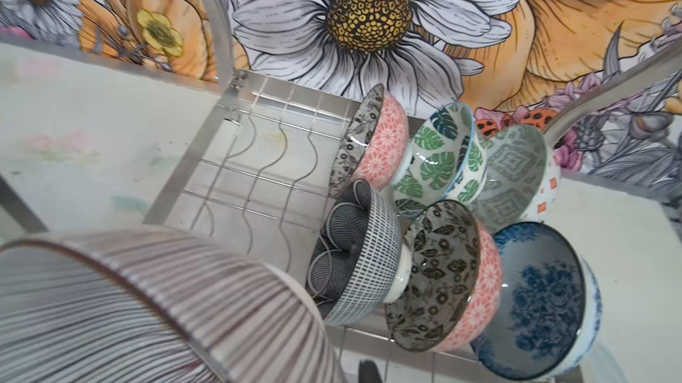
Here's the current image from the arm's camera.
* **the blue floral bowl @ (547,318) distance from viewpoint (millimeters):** 279
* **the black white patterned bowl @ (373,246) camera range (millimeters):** 214
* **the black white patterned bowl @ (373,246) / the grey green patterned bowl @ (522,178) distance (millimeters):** 187
